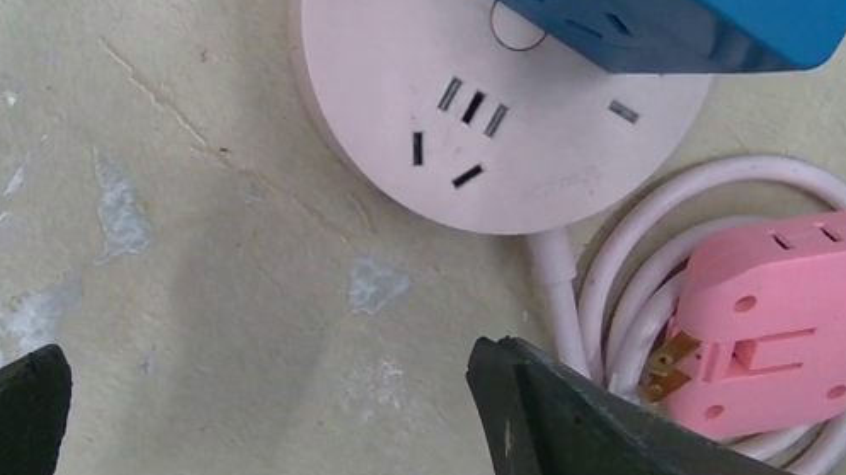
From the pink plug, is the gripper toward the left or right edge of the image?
left
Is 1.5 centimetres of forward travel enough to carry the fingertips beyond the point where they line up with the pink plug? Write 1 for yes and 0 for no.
0
